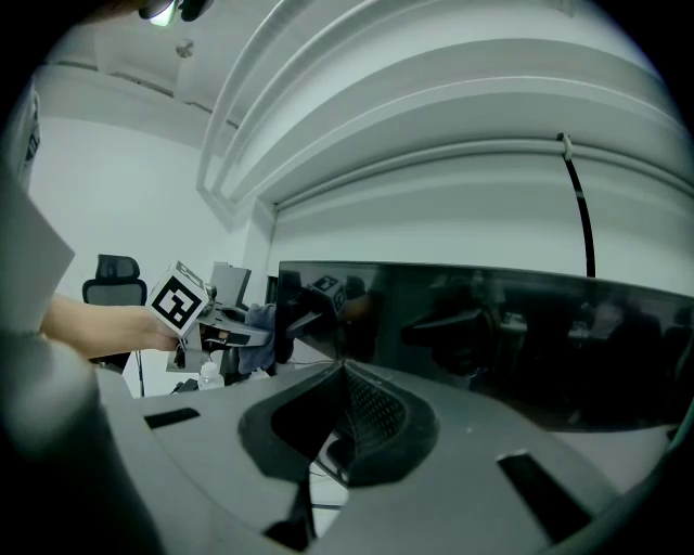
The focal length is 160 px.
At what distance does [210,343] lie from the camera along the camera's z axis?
0.198m

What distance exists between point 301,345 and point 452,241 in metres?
0.524

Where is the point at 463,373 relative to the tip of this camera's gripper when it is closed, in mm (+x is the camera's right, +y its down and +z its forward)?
(108, 27, 6)

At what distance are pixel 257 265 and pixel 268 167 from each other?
0.747 metres

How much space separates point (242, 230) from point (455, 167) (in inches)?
58.75

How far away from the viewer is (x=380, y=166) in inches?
24.91

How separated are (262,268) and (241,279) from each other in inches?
36.80

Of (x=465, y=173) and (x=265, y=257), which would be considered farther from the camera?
(x=265, y=257)

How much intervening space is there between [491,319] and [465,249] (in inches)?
17.50

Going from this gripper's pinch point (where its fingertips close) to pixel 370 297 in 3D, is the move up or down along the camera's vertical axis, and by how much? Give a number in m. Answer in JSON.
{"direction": "up", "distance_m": 0.036}

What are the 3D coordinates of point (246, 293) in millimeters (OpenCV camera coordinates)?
(-769, 98, 1146)

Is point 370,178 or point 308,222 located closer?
point 370,178

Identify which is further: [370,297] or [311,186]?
[311,186]

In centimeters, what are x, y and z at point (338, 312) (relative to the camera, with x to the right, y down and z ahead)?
(-0.9, 3.6, 17.7)

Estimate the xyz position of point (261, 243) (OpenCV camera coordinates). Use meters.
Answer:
(-0.676, -0.296, 1.206)

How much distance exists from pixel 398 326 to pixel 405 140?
0.718 m

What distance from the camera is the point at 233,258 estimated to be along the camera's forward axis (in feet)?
4.177

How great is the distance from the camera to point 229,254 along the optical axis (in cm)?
141.6

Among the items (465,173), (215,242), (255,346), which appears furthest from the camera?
(215,242)

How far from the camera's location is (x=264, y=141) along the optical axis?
0.933 m

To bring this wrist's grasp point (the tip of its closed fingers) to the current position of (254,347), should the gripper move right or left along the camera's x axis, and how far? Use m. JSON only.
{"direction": "left", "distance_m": 0.153}

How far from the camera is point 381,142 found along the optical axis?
1.780ft

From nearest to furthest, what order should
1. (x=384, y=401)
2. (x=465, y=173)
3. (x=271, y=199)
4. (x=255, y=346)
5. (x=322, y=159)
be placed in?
1. (x=384, y=401)
2. (x=255, y=346)
3. (x=465, y=173)
4. (x=322, y=159)
5. (x=271, y=199)

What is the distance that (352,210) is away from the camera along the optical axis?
0.747 meters

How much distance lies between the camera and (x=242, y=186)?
4.179 ft

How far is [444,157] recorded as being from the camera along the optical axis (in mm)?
482

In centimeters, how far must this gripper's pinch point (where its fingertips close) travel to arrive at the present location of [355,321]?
6.2
